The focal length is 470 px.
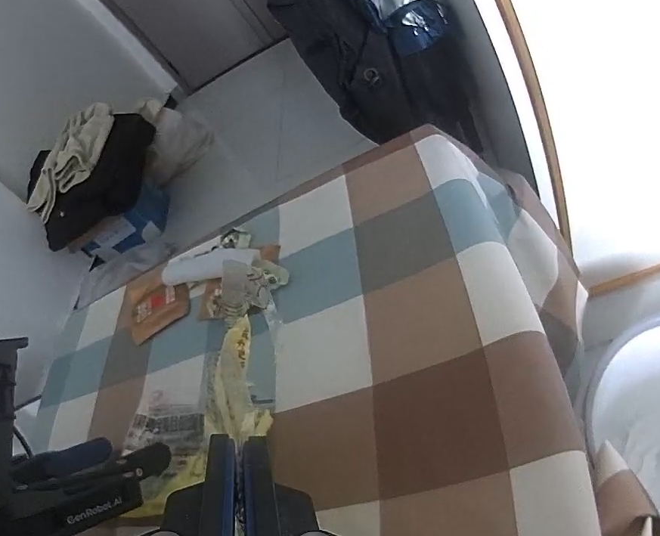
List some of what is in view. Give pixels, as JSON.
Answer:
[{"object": "yellow plastic wrapper", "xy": [238, 363]}]

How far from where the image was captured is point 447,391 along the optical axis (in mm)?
219

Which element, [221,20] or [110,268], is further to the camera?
[221,20]

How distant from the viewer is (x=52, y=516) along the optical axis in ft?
0.543

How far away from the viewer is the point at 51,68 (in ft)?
5.476

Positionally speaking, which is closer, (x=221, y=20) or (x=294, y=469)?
(x=294, y=469)

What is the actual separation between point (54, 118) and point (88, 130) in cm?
50.2

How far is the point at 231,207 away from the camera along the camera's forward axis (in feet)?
4.558

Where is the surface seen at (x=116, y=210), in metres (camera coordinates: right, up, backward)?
(-0.630, 0.186, -1.292)

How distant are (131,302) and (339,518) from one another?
1.032ft

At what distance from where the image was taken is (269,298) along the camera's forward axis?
332mm

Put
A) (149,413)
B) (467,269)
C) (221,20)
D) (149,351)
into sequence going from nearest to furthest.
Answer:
(467,269)
(149,413)
(149,351)
(221,20)

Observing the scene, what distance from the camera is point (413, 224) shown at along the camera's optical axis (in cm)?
30.5

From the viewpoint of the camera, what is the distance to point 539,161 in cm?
39.5

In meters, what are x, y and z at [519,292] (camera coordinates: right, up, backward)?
(0.102, -0.011, -0.235)

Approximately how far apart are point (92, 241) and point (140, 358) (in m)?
1.299

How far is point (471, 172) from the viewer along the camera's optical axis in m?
0.330

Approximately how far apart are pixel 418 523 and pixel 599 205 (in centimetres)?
39.6
